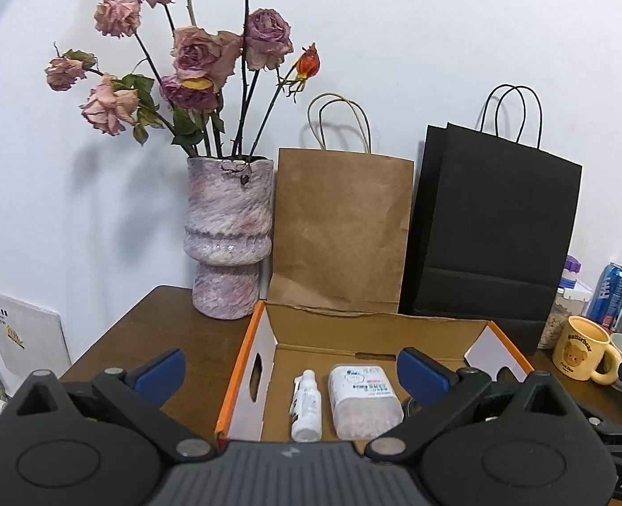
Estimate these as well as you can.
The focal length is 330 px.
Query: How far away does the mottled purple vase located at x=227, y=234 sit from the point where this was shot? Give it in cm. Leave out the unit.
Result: 43.5
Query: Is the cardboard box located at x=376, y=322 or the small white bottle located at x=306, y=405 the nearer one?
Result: small white bottle
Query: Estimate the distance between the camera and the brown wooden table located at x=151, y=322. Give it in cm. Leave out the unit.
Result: 45.3
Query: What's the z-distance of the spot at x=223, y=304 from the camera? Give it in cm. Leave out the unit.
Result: 48.3
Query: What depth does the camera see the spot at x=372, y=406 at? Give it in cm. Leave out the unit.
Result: 29.0
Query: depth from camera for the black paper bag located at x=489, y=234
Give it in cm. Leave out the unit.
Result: 42.6
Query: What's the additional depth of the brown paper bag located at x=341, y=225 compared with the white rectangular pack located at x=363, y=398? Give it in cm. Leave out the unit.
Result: 18.9
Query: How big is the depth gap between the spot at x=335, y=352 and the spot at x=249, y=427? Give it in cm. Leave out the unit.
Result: 17.9
